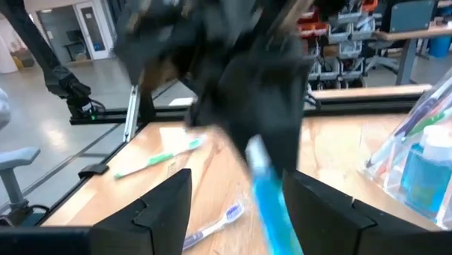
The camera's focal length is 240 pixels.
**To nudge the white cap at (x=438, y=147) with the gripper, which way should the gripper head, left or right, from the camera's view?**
right

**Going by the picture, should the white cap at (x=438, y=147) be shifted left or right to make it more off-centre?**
right

